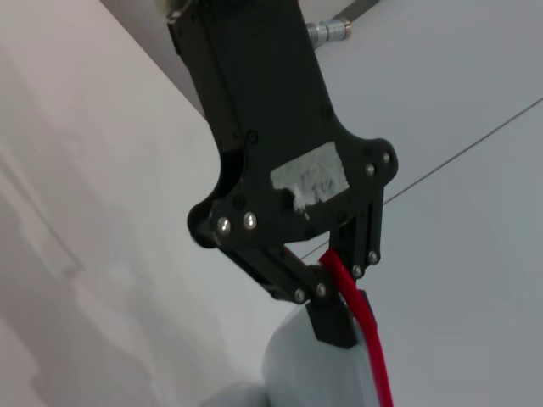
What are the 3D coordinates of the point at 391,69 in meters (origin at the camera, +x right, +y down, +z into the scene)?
(0.179, -0.212, 0.810)

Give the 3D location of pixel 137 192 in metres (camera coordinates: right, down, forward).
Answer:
(-0.119, -0.010, 0.439)

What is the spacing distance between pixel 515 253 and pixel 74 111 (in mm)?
444

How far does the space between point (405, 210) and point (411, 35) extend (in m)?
0.37

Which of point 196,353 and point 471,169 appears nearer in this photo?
point 196,353

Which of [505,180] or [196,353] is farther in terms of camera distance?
[505,180]

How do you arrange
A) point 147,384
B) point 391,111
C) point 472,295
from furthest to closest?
point 391,111 > point 472,295 > point 147,384

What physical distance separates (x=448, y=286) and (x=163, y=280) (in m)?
0.30

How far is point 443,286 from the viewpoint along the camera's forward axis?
0.54m

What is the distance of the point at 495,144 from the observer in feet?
2.06

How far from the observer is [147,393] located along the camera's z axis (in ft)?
1.07

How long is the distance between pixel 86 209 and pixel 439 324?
1.137 feet

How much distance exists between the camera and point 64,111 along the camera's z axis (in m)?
0.43

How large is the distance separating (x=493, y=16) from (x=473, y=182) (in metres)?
0.34

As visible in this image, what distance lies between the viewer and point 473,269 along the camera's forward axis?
53.5cm

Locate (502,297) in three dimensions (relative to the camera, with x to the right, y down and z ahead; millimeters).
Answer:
(219, 90, 503)

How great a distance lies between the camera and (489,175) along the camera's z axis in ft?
1.98

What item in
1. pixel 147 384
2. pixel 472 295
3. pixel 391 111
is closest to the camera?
pixel 147 384

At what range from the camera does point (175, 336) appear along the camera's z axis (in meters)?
0.37

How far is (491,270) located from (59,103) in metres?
0.44

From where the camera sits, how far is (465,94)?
715mm

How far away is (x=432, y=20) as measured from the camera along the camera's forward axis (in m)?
0.85

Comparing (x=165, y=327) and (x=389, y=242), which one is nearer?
(x=165, y=327)
